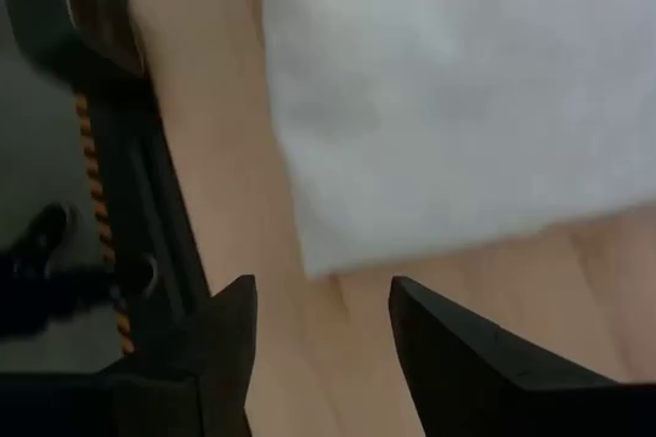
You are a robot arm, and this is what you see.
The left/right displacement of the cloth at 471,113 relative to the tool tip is 7 cm to the right.
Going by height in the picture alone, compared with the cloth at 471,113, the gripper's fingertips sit lower.
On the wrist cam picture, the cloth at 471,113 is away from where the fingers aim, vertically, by 4 cm up.
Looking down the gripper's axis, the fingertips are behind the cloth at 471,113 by 8 cm.
